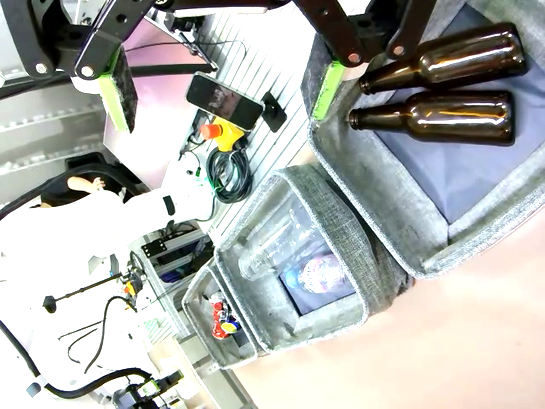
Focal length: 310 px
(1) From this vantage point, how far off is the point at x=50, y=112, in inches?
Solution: about 86.8 inches
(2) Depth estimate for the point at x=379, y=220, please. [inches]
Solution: about 12.9 inches
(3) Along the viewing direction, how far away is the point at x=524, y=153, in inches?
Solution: about 9.5 inches
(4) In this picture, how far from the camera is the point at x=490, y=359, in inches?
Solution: about 12.2 inches
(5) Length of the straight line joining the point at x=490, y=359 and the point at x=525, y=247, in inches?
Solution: about 6.9 inches
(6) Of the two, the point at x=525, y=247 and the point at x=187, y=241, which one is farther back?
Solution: the point at x=187, y=241
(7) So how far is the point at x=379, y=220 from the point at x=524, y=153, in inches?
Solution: about 7.2 inches
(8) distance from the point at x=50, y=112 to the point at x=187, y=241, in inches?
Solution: about 69.7 inches
